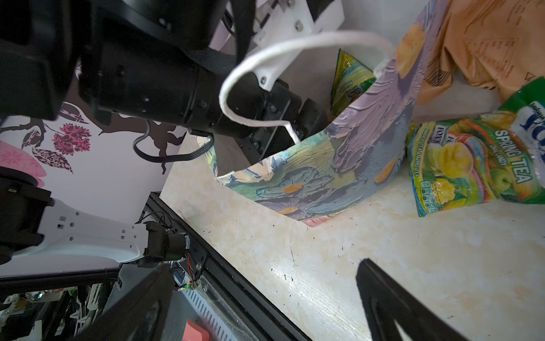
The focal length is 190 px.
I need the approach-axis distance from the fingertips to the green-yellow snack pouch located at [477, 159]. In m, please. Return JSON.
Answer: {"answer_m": 0.141}
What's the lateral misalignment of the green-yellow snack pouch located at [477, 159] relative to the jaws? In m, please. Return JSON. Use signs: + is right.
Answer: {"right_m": 0.259}
